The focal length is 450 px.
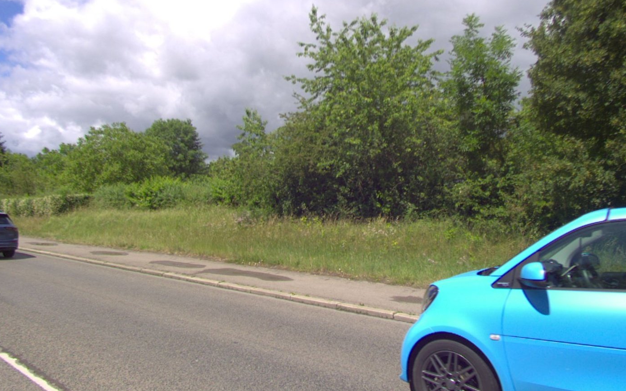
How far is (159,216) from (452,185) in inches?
564

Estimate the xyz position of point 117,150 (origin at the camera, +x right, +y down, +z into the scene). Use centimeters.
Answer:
(-1587, -358, 3642)

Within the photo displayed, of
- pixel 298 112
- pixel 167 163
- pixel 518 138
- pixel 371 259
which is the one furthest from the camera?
pixel 167 163

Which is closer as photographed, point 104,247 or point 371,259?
point 371,259

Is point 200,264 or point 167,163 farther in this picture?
point 167,163

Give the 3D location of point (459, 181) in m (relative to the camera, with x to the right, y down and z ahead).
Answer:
(4.25, -0.41, 13.07)

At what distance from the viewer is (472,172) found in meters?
12.5

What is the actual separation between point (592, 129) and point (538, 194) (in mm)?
2213

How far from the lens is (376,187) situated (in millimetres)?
15556

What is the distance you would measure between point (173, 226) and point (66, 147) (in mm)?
35340

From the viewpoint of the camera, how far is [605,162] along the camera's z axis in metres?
9.61

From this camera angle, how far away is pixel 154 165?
126ft

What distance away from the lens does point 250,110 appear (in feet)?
62.8

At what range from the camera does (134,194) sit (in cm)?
2824

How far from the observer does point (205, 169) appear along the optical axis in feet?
232

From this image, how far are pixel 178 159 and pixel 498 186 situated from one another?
6064 centimetres

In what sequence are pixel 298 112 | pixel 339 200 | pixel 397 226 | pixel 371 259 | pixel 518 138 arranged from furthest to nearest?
pixel 298 112, pixel 339 200, pixel 397 226, pixel 518 138, pixel 371 259

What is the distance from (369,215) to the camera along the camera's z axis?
15.4m

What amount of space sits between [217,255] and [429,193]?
6.63m

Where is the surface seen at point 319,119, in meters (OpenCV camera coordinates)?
(0.25, -2.68, 16.34)

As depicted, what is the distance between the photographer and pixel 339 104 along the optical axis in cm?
1700

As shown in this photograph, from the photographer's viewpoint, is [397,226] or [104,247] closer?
[397,226]

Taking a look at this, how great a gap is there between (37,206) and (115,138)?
8.84 meters
